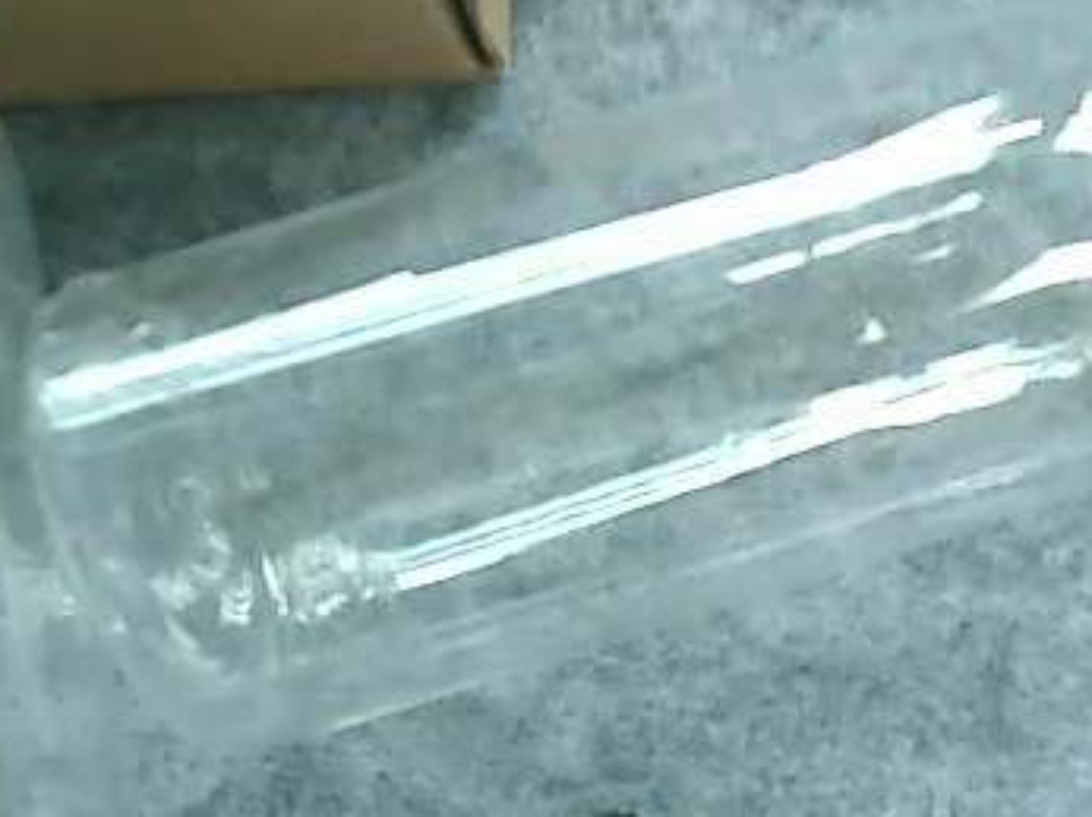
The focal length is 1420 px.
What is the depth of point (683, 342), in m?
0.143
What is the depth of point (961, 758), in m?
0.136
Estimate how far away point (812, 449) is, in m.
0.141
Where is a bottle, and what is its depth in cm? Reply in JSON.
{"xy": [386, 449], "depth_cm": 14.3}
